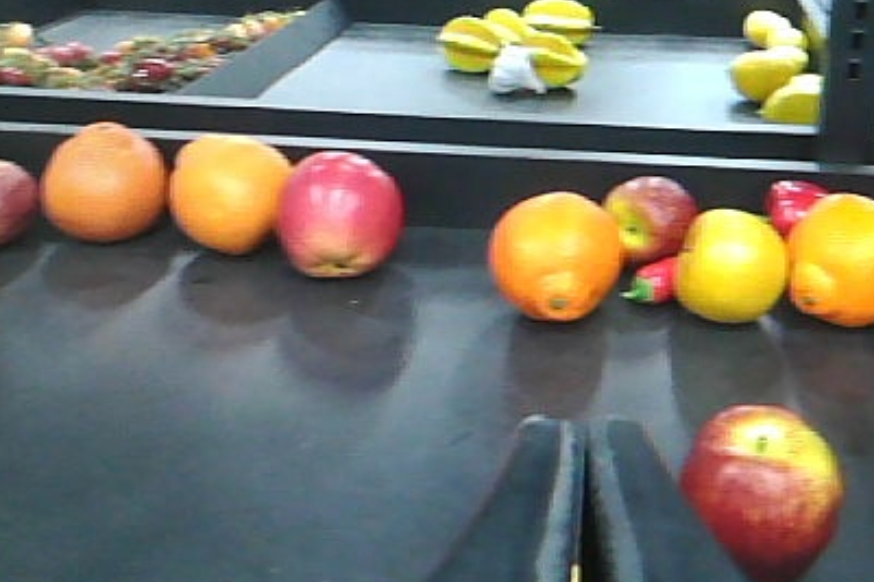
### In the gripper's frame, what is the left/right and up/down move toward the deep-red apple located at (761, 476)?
right by 0.085 m / down by 0.205 m

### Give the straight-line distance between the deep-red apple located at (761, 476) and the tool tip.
0.382 m

